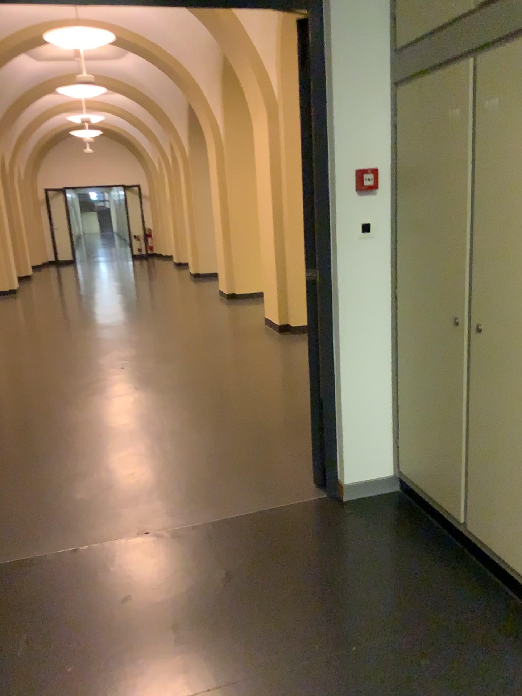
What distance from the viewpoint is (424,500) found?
101 inches

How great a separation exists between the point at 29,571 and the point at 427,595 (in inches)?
62.3

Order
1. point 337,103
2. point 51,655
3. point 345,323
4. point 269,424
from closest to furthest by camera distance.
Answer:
point 51,655 → point 337,103 → point 345,323 → point 269,424

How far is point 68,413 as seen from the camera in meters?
4.23

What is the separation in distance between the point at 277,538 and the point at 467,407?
100 centimetres

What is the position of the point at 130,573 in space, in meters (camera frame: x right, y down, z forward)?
(-0.52, 0.94, 2.31)

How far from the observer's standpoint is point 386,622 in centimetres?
196

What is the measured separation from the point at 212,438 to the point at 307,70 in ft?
7.23

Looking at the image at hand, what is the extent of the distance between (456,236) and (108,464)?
2319 millimetres

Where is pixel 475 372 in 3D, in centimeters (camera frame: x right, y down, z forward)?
(77, 12, 206)

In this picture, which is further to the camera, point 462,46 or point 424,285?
point 424,285

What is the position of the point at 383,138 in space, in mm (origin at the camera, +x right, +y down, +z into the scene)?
(528, -863, 2459)

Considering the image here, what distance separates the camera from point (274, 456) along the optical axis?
3.34 metres

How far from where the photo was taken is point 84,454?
11.5 feet

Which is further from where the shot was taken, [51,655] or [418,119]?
[418,119]

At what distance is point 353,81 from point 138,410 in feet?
8.95

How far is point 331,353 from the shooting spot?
258cm

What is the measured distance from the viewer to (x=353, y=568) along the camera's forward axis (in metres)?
2.26

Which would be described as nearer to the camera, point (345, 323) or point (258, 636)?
point (258, 636)

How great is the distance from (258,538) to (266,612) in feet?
1.56

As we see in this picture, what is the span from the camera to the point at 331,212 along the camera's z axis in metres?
2.47

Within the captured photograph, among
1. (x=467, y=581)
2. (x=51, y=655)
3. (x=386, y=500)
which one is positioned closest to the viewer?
(x=51, y=655)

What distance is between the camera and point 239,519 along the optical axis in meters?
2.68
